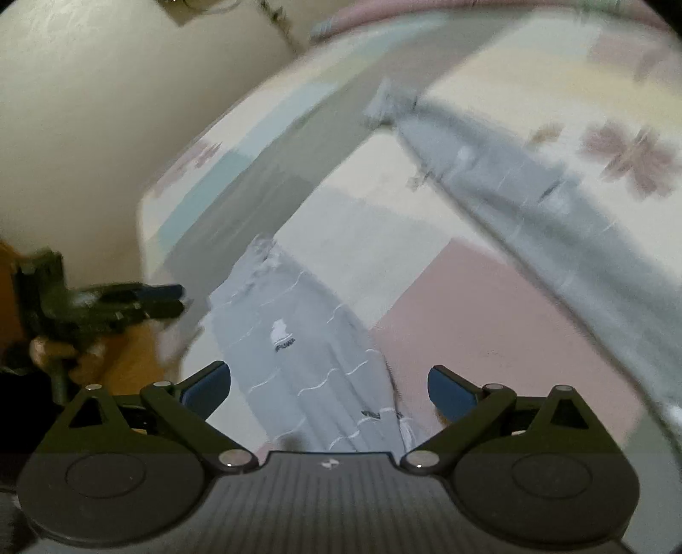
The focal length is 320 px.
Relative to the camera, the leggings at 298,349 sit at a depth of 23.3 cm.
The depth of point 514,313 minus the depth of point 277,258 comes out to -13.9 cm.
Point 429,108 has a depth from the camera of 28.9 cm.
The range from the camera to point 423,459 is 5.5 cm.
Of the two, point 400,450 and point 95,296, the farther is point 95,296.
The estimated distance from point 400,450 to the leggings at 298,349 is 10.7 cm.
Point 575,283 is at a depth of 14.9 cm.
